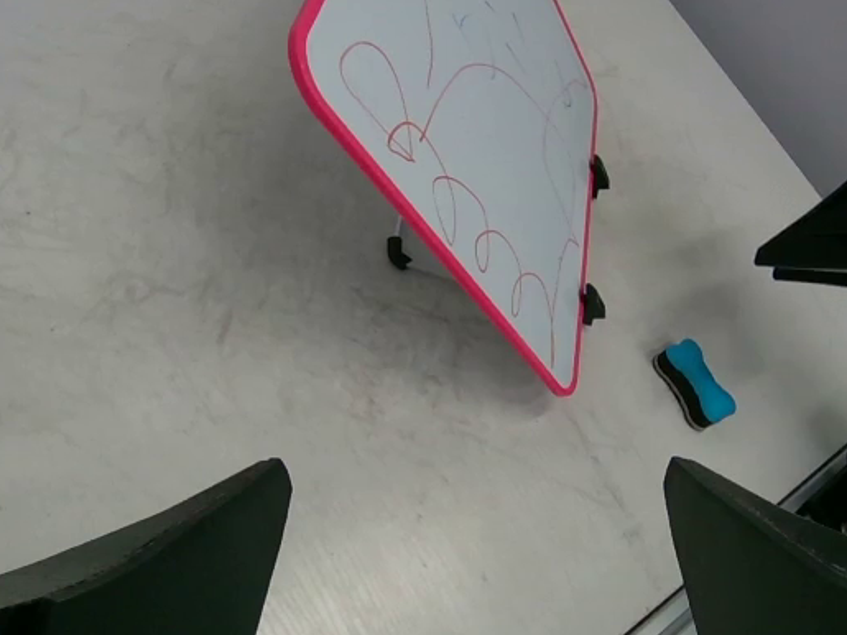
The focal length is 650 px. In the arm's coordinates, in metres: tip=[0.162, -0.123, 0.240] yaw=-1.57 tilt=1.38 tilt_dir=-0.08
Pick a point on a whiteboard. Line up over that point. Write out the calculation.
Whiteboard: at (458, 96)
Spot straight below the gripper: (311, 618)
Error right in the picture ≈ 0.027 m
Error up in the picture ≈ 0.269 m
Picture right, in the arm's axes = (cos(yaw), sin(yaw)) = (cos(-1.57), sin(-1.57)) = (0.001, -1.000)
Picture up, in the arm's axes = (-sin(yaw), cos(yaw)) = (1.000, 0.001)
Move = error right · picture right + error up · picture up = 0.027 · (0.001, -1.000) + 0.269 · (1.000, 0.001) = (0.269, -0.027) m
Target = tip + move = (0.162, -0.123) + (0.269, -0.027) = (0.431, -0.150) m
Distance to move = √(0.269² + (-0.027)²) = 0.270 m
Lined up to begin with (within 0.02 m)? 0.270 ≥ 0.02, so no
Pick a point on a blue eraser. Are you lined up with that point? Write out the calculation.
Blue eraser: at (681, 367)
Spot straight below the gripper: (311, 618)
Error right in the picture ≈ 0.263 m
Error up in the picture ≈ 0.207 m
Picture right, in the arm's axes = (cos(yaw), sin(yaw)) = (cos(-1.57), sin(-1.57)) = (0.001, -1.000)
Picture up, in the arm's axes = (-sin(yaw), cos(yaw)) = (1.000, 0.001)
Move = error right · picture right + error up · picture up = 0.263 · (0.001, -1.000) + 0.207 · (1.000, 0.001) = (0.207, -0.263) m
Target = tip + move = (0.162, -0.123) + (0.207, -0.263) = (0.369, -0.386) m
Distance to move = √(0.207² + (-0.263)²) = 0.335 m
Lined up (within 0.02 m)? 0.335 ≥ 0.02, so no
